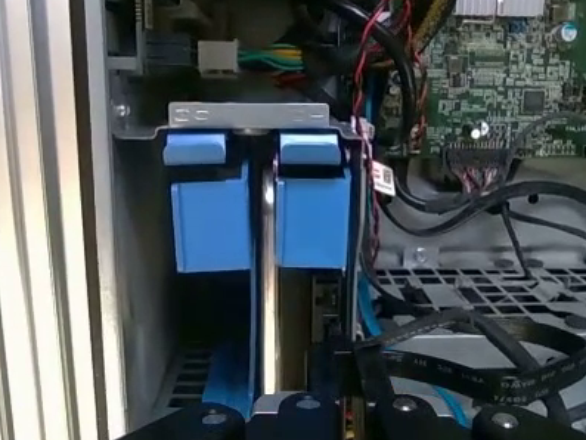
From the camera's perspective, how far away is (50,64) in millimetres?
301

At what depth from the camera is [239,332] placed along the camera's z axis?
285 millimetres

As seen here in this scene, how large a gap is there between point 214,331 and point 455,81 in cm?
17.1

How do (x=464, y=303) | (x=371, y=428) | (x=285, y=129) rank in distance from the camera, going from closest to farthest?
(x=371, y=428), (x=285, y=129), (x=464, y=303)

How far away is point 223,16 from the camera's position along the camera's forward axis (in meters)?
0.270

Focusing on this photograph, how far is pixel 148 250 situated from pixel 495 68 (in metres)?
0.195

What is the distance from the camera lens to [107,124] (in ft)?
0.495

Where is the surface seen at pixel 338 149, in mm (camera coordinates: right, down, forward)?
(13, -19, 159)

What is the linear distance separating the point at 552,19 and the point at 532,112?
46 mm

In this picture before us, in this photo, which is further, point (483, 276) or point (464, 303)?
point (483, 276)

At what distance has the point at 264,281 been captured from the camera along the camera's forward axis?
17.7 cm

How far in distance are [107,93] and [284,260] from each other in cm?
6.6

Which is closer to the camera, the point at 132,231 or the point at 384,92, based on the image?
the point at 132,231

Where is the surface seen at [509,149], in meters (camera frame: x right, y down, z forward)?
(0.110, -0.036, 0.293)

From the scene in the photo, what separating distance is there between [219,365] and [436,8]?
0.171 metres

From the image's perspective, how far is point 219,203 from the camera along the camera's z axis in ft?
0.536

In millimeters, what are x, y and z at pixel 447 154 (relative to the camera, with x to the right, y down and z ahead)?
(79, -34, 295)

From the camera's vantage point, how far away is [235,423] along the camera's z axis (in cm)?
10.1

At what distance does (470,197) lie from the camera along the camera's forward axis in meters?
0.294

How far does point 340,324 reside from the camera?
0.179 m

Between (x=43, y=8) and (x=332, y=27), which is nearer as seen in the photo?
(x=332, y=27)

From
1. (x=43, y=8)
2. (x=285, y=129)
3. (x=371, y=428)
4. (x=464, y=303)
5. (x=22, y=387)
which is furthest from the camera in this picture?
(x=22, y=387)
